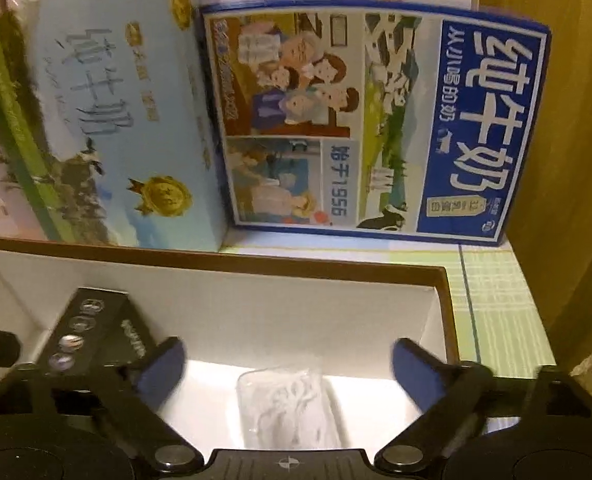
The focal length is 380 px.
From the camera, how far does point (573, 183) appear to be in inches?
16.91

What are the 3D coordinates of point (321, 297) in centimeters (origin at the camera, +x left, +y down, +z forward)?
(-1.4, 3.2, 21.2)

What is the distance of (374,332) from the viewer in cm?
22.6

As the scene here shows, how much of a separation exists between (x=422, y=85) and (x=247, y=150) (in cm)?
16.3

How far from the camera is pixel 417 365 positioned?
11.0cm

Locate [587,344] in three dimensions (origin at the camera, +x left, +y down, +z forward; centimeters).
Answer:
(-62.4, 21.8, 63.7)

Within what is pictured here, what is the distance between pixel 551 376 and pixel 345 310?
14.5 cm

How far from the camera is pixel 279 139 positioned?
1.093 ft

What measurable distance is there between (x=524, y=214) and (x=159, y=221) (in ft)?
1.507

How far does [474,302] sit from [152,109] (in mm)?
316

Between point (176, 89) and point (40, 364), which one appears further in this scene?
point (176, 89)

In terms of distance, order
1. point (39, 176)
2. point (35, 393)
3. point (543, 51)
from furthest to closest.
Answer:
1. point (39, 176)
2. point (543, 51)
3. point (35, 393)

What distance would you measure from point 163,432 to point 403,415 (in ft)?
0.737

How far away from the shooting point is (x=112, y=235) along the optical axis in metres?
0.368

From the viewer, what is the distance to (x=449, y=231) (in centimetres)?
36.6

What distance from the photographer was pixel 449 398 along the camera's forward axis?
7.4 cm

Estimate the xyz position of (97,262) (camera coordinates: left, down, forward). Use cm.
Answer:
(12.5, 1.3, 22.3)

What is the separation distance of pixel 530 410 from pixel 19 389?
0.112 m

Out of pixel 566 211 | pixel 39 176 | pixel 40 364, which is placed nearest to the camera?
pixel 40 364

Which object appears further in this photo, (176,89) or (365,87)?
(365,87)

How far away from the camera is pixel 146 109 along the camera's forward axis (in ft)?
0.912

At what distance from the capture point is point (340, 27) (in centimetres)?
26.2

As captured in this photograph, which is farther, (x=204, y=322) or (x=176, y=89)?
(x=176, y=89)
